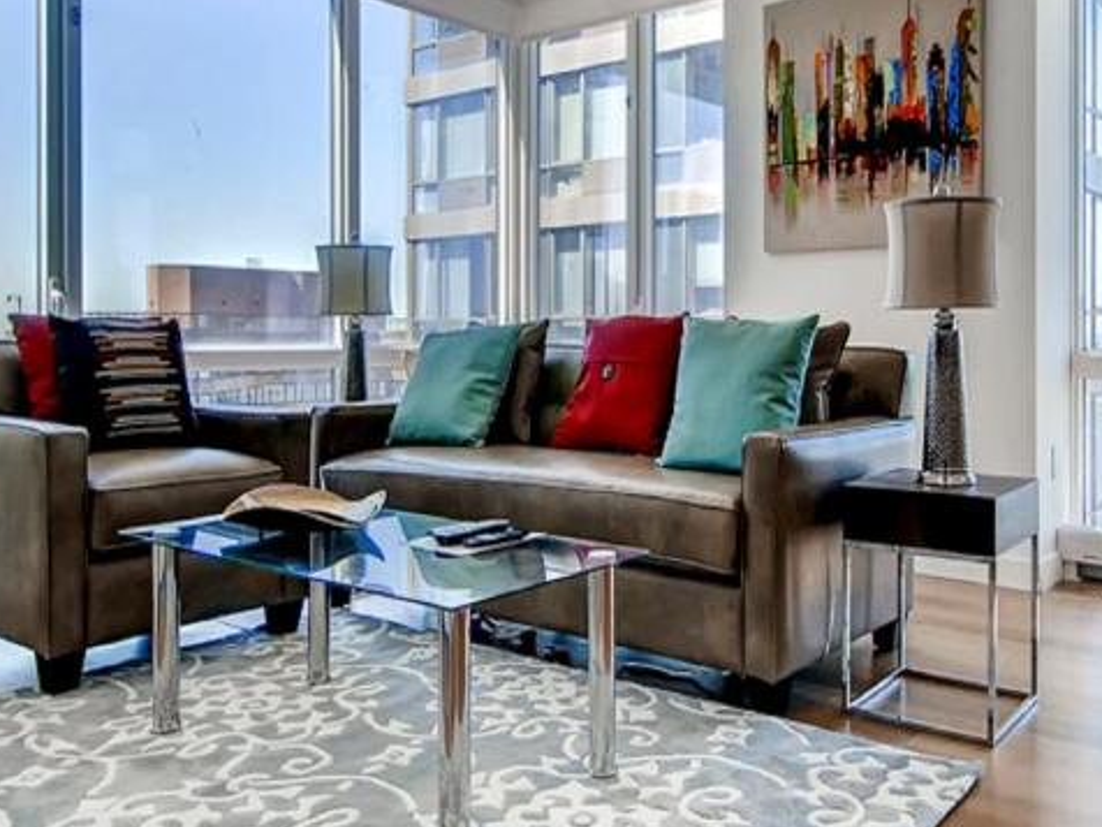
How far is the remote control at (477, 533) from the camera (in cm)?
242.2
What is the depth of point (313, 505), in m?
2.532
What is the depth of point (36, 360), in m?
3.203
